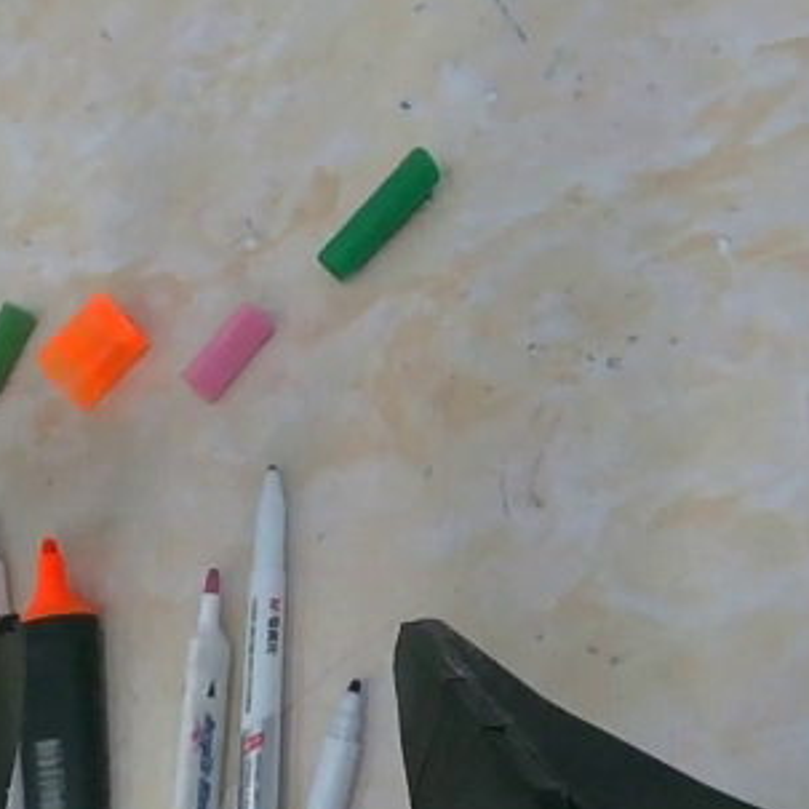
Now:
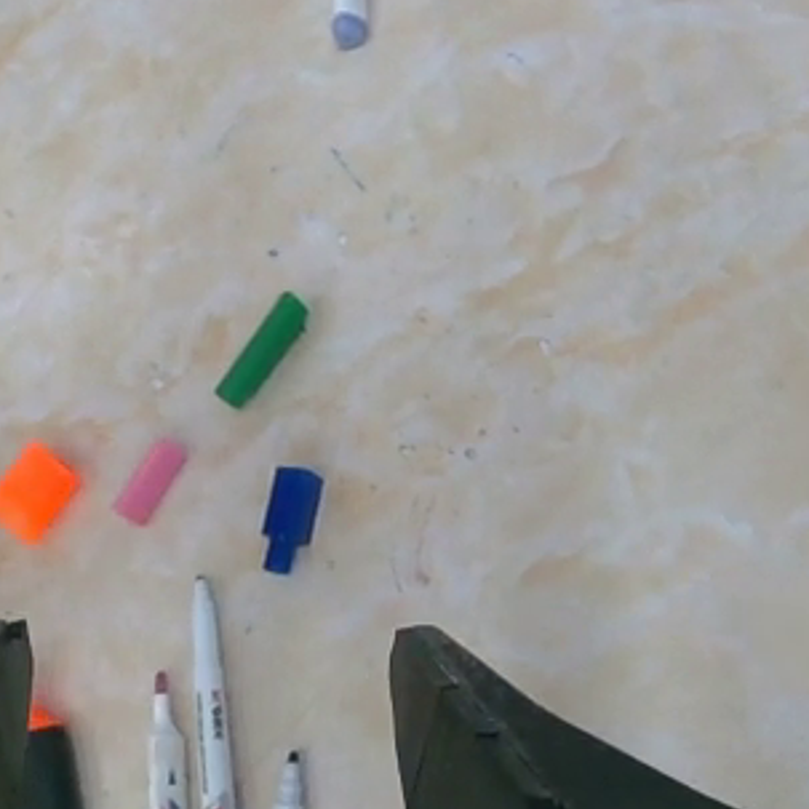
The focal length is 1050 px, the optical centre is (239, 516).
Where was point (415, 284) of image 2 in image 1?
[572, 156]
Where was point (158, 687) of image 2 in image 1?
[209, 586]
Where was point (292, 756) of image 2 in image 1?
[354, 685]
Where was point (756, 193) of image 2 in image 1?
out of view
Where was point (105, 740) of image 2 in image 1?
[140, 638]
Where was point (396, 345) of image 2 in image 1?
[540, 226]
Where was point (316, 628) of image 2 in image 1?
[401, 543]
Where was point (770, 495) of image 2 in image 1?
out of view
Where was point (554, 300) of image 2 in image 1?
[743, 191]
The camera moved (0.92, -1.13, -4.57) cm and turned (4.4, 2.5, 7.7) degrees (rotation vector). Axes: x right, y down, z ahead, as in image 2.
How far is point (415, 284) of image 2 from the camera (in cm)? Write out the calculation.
Same point in image 1: (572, 156)
Lens distortion: small
Corrected for the turn = (572, 156) rotated by (-4.4, -2.5, -7.7) degrees = (471, 211)
Disparity in y = 211 − 284 = -73 px
Pixels from centre = 211 − 516 = -305 px
Depth = (focal length × move down − pixels from centre × move ahead) / disparity = (1050 × (-1.13) − (-305) × (-4.57)) / (-73) = (-1186.5 − 1393.85) / (-73) = -2580.35 / (-73) = 35.3 cm
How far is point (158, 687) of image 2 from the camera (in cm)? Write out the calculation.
Same point in image 1: (209, 586)
Lens distortion: small
Corrected for the turn = (209, 586) rotated by (-4.4, -2.5, -7.7) degrees = (178, 674)
Disparity in x = 178 − 158 = 20 px
Pixels from centre = 178 − 239 = -61 px
Depth = (focal length × move right − pixels from centre × move ahead) / disparity = (1050 × 0.92 − (-61) × (-4.57)) / 20 = (966 − 278.77) / 20 = 687.23 / 20 = 34.4 cm
